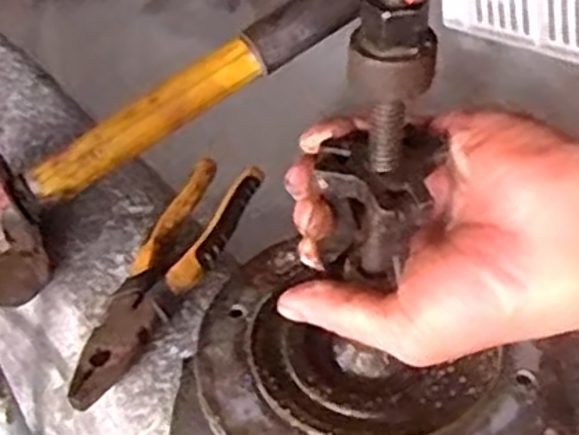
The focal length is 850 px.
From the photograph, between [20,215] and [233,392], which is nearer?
[233,392]

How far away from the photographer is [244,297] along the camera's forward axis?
407mm

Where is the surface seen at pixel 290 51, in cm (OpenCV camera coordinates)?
(0.0, -10.6, 55.4)

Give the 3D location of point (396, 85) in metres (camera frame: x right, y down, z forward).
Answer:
(0.034, -0.042, 0.276)

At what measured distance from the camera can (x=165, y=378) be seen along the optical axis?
463 millimetres

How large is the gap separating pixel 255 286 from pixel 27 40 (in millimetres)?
738

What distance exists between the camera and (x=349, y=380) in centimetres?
36.9

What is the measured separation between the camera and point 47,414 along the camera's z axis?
21.57 inches

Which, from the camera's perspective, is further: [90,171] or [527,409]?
[90,171]

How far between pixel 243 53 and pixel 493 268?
0.300 metres

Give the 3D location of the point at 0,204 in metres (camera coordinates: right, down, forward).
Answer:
(-0.177, -0.008, 0.514)

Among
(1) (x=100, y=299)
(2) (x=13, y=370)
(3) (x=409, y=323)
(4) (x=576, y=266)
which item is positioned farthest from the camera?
(2) (x=13, y=370)

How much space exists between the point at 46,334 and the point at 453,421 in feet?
0.959

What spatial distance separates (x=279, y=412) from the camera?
0.356 m

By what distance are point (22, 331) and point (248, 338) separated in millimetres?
238

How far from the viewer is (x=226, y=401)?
1.188 ft

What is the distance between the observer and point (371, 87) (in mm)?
278

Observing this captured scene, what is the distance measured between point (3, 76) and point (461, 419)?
19.33 inches

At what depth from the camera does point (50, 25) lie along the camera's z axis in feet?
3.404

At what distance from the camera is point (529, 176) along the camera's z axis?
0.293 metres

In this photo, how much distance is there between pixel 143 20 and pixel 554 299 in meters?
0.811

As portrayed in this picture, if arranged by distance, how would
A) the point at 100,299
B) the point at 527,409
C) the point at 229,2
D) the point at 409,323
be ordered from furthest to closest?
1. the point at 229,2
2. the point at 100,299
3. the point at 527,409
4. the point at 409,323

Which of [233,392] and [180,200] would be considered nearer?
[233,392]
